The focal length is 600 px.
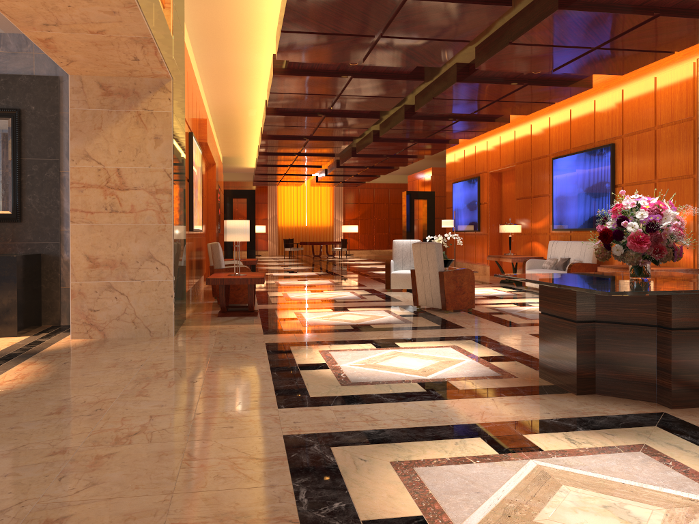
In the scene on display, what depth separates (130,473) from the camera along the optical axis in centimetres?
275

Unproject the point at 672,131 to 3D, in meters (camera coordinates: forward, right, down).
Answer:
(8.77, 4.67, -1.54)

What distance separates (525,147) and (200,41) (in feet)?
24.1

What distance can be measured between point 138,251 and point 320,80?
376 cm

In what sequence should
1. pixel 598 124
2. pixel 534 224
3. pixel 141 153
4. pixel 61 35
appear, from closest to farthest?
pixel 61 35 → pixel 141 153 → pixel 598 124 → pixel 534 224

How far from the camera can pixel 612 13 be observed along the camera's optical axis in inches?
238

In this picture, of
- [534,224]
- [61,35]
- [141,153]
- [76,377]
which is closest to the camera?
[76,377]

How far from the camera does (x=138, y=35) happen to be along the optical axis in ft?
16.5

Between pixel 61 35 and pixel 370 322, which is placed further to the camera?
pixel 370 322

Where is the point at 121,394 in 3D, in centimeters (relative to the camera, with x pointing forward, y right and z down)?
(410, -155, 106)

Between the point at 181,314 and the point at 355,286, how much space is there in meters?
5.79

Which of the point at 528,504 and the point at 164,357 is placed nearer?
the point at 528,504

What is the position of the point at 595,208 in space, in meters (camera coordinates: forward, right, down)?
(10.59, 4.31, -0.51)

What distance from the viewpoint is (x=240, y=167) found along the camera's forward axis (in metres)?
28.0

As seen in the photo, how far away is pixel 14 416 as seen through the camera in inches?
142

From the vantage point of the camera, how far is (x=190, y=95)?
29.8 feet

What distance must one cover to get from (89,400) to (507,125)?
1225 centimetres

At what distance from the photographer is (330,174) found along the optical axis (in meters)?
22.3

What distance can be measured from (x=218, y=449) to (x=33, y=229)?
5275 mm

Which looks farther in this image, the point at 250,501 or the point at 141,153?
the point at 141,153

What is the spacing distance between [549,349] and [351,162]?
1467 centimetres

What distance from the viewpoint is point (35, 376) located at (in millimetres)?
4635

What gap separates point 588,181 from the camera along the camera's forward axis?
426 inches
